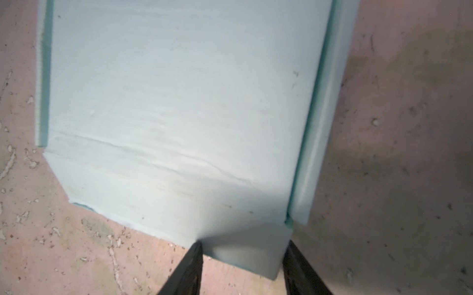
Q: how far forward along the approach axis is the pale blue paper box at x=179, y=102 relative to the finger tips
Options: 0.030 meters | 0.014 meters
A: 0.014 meters
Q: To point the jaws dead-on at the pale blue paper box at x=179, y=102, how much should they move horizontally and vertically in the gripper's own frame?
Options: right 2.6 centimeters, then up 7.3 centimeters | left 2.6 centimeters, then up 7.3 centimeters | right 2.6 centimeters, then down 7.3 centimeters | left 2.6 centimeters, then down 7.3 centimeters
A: left 2.6 centimeters, then up 7.3 centimeters
